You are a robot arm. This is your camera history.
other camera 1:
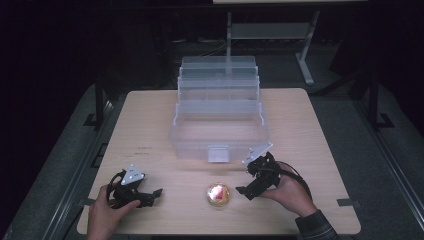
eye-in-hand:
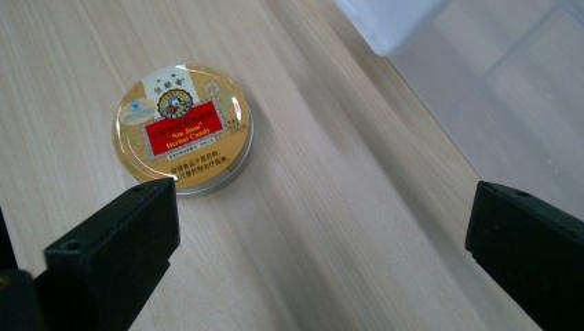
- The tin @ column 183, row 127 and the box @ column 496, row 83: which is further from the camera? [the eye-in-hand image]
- the box
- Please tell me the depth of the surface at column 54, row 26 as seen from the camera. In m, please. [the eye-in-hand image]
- 0.199 m
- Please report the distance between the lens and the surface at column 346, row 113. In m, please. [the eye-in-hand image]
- 0.179 m
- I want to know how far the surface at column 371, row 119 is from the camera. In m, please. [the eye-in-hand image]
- 0.178 m
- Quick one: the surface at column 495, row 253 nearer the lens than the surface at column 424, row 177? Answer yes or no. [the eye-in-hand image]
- yes
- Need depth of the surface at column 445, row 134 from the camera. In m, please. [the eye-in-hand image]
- 0.176 m
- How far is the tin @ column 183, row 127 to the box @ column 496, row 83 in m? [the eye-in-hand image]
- 0.189 m
